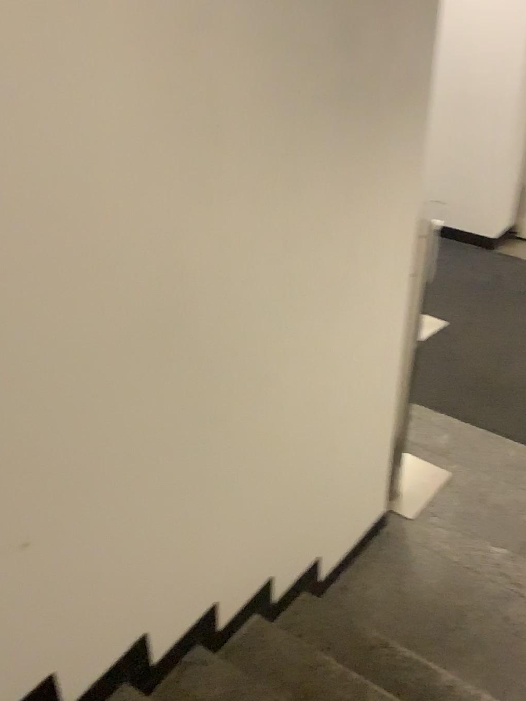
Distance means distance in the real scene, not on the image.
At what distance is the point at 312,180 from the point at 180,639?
1.34 metres

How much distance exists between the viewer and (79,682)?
81.3 inches

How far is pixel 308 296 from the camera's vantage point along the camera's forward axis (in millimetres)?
2389

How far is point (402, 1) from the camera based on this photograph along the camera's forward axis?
2.22 meters

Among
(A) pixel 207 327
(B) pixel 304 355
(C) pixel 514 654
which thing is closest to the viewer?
(A) pixel 207 327

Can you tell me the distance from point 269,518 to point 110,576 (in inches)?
30.3

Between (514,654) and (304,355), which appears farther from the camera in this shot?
(514,654)

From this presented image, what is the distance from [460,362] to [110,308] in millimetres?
3331

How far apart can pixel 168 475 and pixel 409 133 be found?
1.21 m

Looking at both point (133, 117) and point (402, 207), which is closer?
point (133, 117)

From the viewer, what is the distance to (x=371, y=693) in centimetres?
254

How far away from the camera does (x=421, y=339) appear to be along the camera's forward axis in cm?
495

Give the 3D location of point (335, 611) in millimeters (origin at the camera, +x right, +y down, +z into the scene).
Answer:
(277, 994, 3087)

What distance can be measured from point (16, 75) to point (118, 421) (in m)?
0.79

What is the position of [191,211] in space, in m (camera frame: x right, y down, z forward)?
(-0.16, -0.31, 1.83)

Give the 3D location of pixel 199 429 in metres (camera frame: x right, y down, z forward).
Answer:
(-0.17, 0.21, 2.16)

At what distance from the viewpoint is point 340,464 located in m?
3.00

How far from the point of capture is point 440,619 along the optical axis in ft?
10.3

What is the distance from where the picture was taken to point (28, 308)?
1.54m

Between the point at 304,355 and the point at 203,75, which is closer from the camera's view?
the point at 203,75

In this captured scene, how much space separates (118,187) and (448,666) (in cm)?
218

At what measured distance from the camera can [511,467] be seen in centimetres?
391

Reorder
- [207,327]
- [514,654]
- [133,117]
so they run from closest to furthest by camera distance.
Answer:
[133,117] → [207,327] → [514,654]
